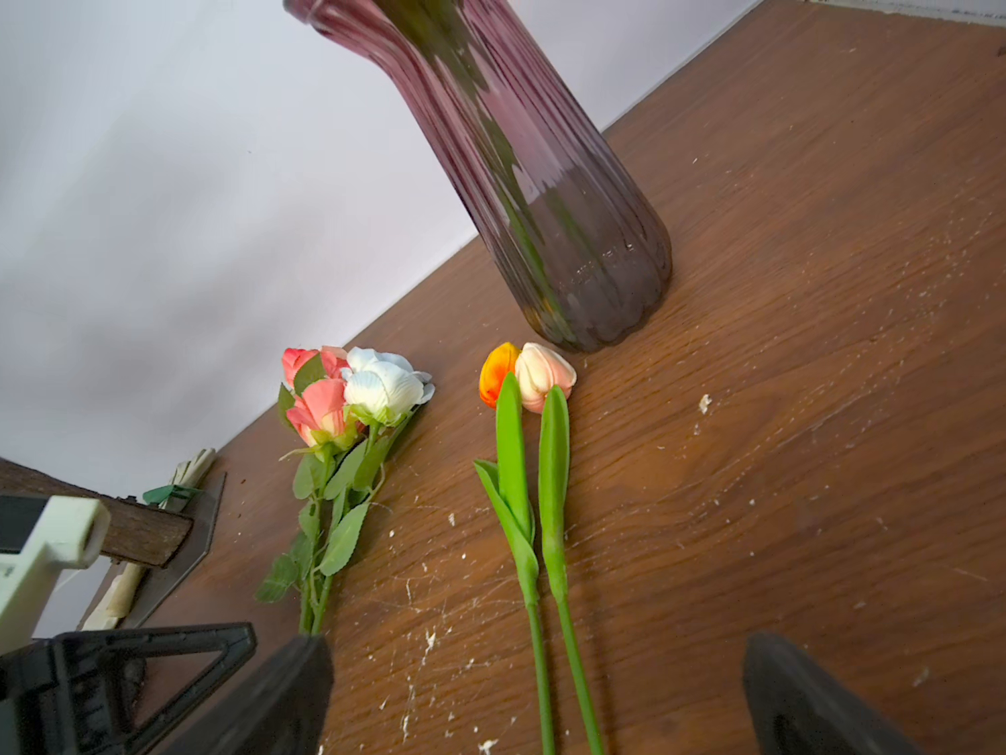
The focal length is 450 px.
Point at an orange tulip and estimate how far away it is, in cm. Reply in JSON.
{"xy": [503, 356], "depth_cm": 31.3}
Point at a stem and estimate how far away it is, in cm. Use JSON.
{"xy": [565, 616], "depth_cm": 19.4}
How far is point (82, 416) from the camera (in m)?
0.684
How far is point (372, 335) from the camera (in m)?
0.570
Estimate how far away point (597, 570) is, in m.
0.215
